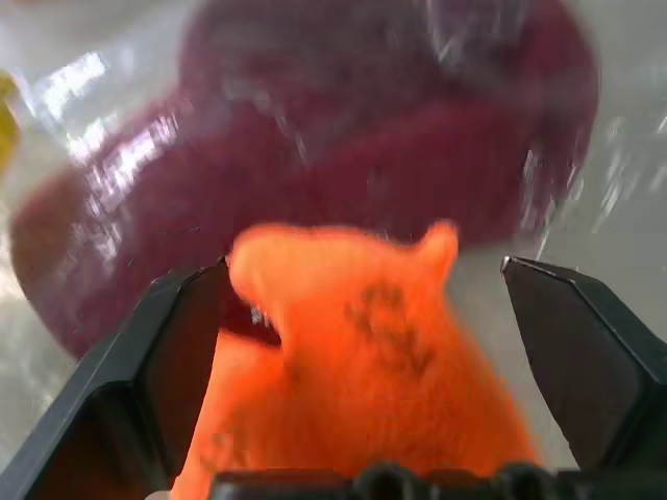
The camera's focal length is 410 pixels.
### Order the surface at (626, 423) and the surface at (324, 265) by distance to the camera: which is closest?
That's the surface at (626, 423).

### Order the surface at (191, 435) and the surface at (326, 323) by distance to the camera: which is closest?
That's the surface at (191, 435).

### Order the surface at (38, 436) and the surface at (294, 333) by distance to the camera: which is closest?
That's the surface at (38, 436).

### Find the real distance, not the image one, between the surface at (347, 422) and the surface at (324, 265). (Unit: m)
Roughly 0.042 m in a straight line.

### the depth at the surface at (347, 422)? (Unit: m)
0.095 m, roughly.

